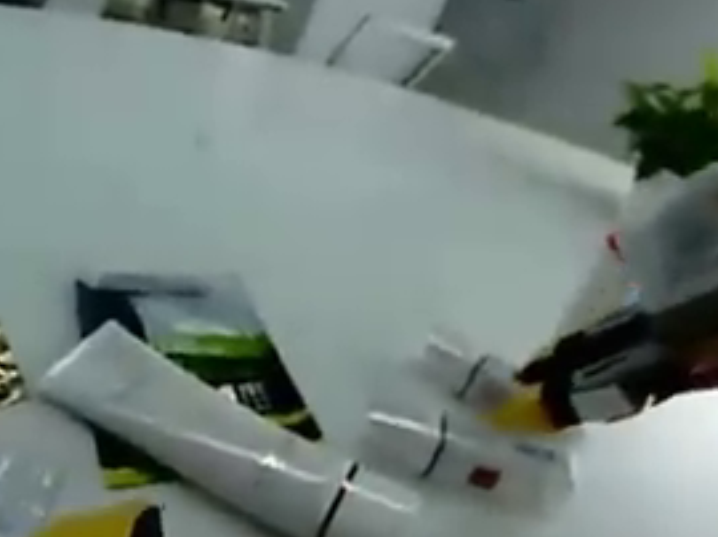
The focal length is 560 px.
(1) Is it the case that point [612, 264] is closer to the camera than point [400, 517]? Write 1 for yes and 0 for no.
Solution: 0
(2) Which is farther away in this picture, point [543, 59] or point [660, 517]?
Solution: Point [543, 59], I'd say.
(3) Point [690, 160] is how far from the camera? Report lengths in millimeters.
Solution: I'd say 914mm.
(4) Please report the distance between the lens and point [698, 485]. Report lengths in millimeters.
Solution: I'd say 344mm.
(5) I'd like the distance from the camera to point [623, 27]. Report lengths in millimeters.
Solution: Maybe 2526mm.
